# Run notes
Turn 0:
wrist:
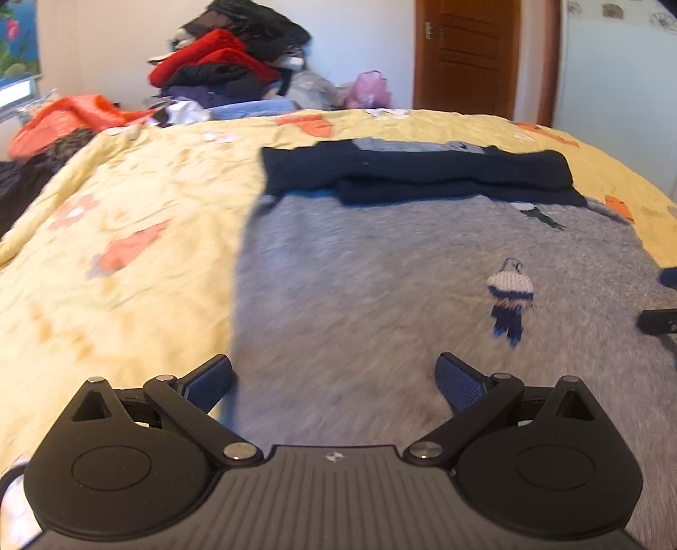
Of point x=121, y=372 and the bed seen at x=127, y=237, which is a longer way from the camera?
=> bed seen at x=127, y=237
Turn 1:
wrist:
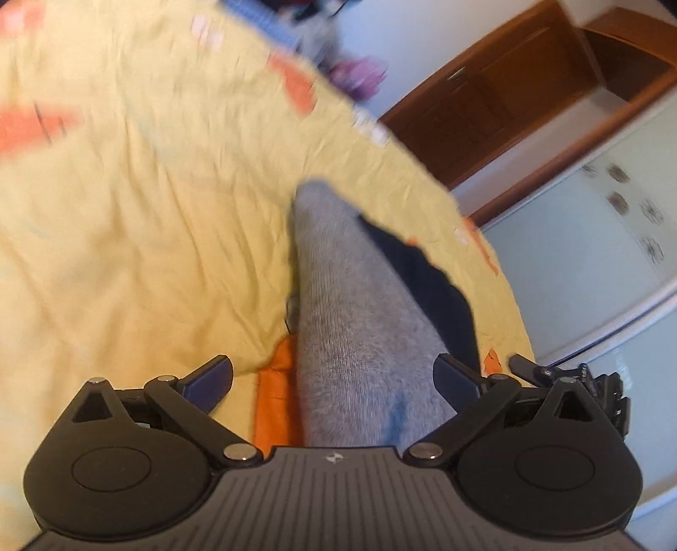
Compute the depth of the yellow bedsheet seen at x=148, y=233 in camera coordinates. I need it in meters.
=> 0.15
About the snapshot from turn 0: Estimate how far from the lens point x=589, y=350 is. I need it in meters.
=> 0.14
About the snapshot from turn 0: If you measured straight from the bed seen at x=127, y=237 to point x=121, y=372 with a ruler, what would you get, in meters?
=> 0.16
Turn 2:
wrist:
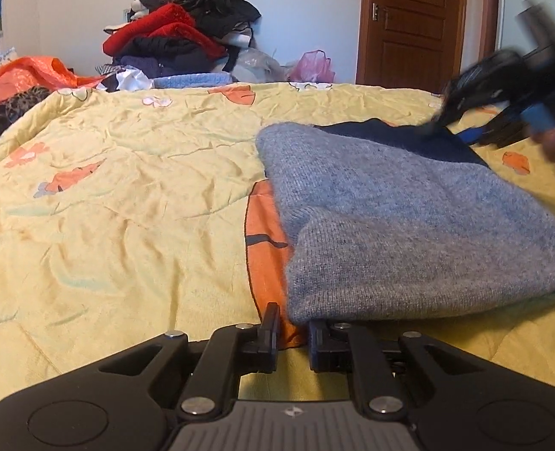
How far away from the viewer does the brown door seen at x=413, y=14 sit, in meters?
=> 1.92
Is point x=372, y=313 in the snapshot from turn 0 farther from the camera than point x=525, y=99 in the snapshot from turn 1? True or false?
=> false
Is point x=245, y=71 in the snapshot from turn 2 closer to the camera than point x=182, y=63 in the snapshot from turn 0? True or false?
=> false
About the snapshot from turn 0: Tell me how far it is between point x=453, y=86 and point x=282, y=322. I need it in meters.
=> 2.49
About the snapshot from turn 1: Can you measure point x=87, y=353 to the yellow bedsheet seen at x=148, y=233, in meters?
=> 0.07
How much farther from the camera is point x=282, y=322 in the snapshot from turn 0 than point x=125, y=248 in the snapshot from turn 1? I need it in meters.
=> 0.04
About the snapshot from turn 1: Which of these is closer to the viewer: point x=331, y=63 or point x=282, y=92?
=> point x=282, y=92
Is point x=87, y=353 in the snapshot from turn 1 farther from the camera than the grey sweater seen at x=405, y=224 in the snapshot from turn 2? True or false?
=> false
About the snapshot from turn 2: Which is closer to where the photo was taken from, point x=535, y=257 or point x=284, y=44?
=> point x=535, y=257
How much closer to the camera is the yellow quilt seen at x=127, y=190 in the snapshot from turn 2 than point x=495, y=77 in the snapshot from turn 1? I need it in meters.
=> 1.47
